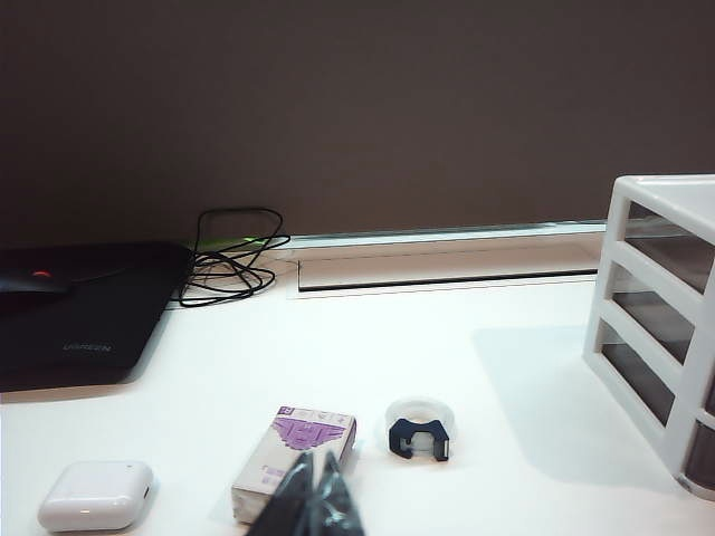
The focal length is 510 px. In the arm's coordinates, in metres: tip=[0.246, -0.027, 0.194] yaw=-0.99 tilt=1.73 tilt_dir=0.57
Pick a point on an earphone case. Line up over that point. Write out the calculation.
Earphone case: pixel (96, 494)
Spot straight below the gripper: below the picture
Gap right in the picture ≈ -0.144 m
Gap up in the picture ≈ 0.145 m
Picture right, in the arm's axes = (cos(yaw), sin(yaw)) = (cos(-0.99), sin(-0.99)) = (0.549, -0.836)
Picture up, in the arm's axes = (-sin(yaw), cos(yaw)) = (0.836, 0.549)
Move = gap right * picture right + gap up * picture up = -0.144 * (0.549, -0.836) + 0.145 * (0.836, 0.549) = (0.042, 0.200) m
New position = tip + move = (0.246, -0.027) + (0.042, 0.200) = (0.288, 0.173) m
Length of the move = sqrt(0.042^2 + 0.200^2) = 0.204 m
Lined up already (within 0.02 m)? 0.204 >= 0.02, so no
